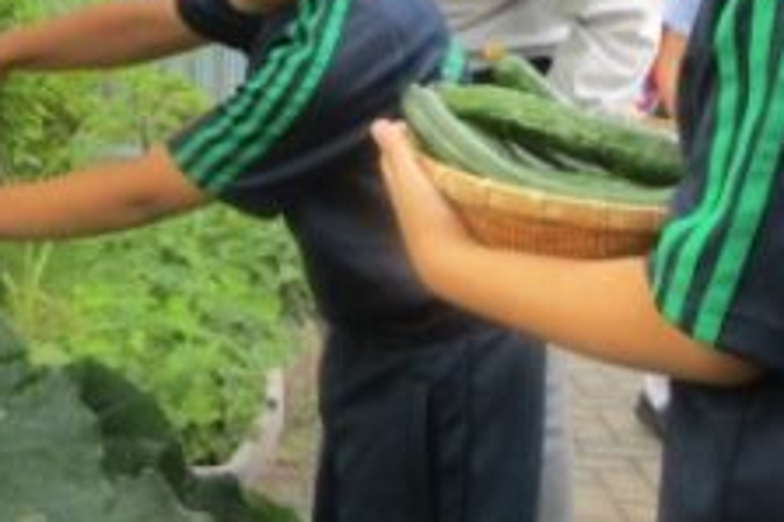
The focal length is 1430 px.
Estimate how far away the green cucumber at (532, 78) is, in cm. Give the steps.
Opposite edges: (481, 54), (572, 101)
True size: about 10.7 cm
Size in pixels = sqrt((572 - 481)^2 + (101 - 54)^2) = 102 px
Distance from the camera = focal length * true size / size in pixels = 1430 * 10.7 / 102 = 150.0 cm
